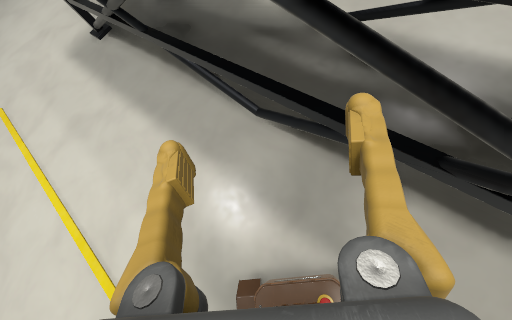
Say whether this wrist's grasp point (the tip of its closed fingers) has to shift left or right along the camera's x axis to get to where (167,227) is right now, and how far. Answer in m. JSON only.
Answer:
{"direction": "left", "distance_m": 0.041}

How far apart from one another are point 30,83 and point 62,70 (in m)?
0.381

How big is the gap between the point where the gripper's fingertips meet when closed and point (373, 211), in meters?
0.083

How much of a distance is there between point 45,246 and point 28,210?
34.3 centimetres

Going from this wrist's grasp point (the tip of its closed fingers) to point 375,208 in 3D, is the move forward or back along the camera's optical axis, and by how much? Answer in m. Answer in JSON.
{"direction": "back", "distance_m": 0.069}

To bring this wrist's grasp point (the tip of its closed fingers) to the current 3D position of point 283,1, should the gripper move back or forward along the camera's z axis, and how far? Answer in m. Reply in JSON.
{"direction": "forward", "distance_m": 0.288}

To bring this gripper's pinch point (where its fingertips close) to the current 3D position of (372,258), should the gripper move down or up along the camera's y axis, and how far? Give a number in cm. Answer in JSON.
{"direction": "down", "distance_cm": 3.9}

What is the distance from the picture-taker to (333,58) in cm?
118.6

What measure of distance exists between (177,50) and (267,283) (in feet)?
3.616

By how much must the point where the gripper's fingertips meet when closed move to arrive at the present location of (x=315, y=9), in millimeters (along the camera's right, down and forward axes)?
(111, -276, 269)

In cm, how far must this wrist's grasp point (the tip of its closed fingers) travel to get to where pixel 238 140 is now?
102.3

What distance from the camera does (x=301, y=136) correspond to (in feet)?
3.479

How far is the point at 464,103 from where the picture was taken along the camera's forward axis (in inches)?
14.83

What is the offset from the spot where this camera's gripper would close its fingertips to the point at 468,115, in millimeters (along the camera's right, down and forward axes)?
(383, -66, 246)

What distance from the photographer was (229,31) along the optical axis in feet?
4.945

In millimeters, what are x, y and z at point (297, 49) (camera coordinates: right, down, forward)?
(254, -676, 1279)

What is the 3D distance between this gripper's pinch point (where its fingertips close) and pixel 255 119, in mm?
1057

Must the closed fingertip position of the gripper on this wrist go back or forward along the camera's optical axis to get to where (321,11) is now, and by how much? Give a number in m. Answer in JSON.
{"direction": "forward", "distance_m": 0.267}

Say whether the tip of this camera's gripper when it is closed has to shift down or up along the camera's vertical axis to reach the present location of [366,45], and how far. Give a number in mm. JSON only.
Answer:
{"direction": "up", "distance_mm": 202}

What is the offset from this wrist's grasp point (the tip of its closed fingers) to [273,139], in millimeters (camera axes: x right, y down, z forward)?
(88, -93, 960)
